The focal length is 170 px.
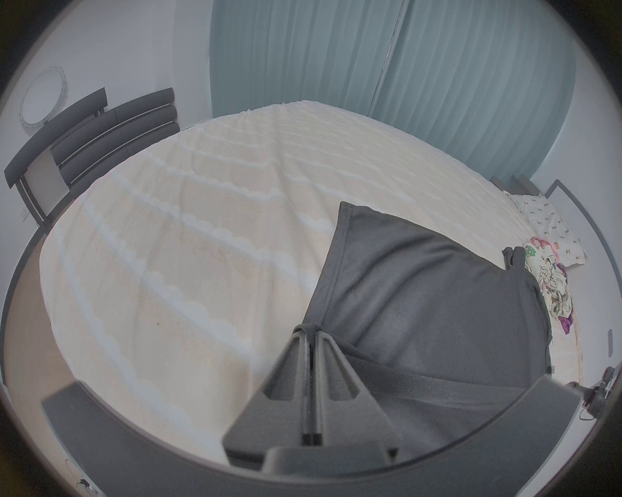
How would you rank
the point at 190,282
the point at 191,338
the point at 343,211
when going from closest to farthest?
the point at 191,338, the point at 190,282, the point at 343,211

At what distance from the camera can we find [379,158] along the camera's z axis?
15.13 inches

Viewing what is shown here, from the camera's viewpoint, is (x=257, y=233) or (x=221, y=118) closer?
(x=257, y=233)

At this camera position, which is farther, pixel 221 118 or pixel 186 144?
pixel 221 118

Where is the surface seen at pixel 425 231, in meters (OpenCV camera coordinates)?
(0.167, -0.025, 0.213)

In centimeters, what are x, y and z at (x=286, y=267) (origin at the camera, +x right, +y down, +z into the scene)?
(-2.1, 1.7, 14.7)

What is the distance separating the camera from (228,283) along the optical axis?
13.7 centimetres

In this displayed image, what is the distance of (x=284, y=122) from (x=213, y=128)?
22.3cm

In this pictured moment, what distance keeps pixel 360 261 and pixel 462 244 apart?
0.761 ft

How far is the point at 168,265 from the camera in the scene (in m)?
0.134

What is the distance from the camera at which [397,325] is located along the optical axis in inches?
5.18

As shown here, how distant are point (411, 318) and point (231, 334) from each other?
0.157 m

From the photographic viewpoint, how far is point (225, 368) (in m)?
0.097

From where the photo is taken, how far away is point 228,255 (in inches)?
6.04

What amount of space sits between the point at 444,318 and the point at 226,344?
20.8 centimetres

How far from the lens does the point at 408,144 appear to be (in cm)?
61.6

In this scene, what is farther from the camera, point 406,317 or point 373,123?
point 373,123

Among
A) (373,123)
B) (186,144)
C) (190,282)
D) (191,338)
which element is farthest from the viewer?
(373,123)

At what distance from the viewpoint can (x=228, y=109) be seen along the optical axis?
139.8 centimetres

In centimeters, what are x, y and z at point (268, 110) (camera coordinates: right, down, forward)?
(-16.0, -53.5, 52.7)

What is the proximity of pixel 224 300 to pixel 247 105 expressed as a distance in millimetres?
2004

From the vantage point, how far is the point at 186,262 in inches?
5.51

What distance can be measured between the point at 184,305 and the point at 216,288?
0.032 metres
